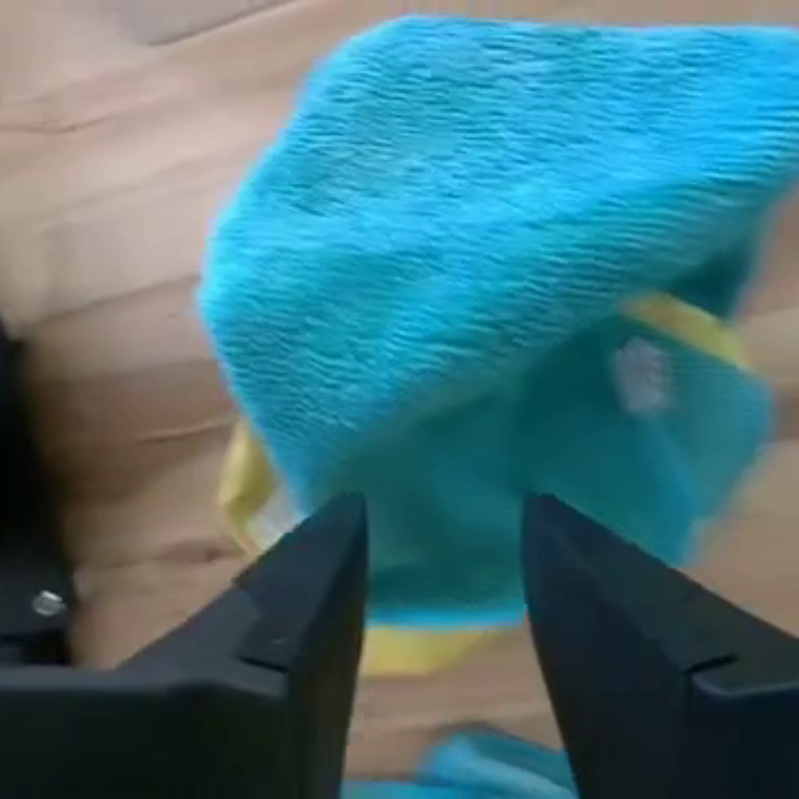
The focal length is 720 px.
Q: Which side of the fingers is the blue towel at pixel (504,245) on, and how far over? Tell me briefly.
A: It's 0.014 m right.
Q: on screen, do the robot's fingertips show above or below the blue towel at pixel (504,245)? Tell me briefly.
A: The robot's fingertips appear below the blue towel at pixel (504,245) in the camera image.
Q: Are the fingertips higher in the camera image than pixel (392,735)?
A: Yes.
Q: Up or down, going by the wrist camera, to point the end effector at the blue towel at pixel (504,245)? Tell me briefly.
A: Camera frame says up.
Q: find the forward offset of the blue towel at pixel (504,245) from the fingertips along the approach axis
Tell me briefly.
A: 0.058 m in the pointing direction.
